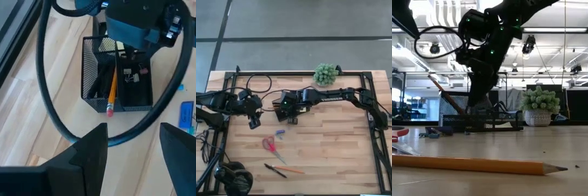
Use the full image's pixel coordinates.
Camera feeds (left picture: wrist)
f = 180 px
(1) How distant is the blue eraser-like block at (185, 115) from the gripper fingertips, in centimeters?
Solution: 22.6 centimeters
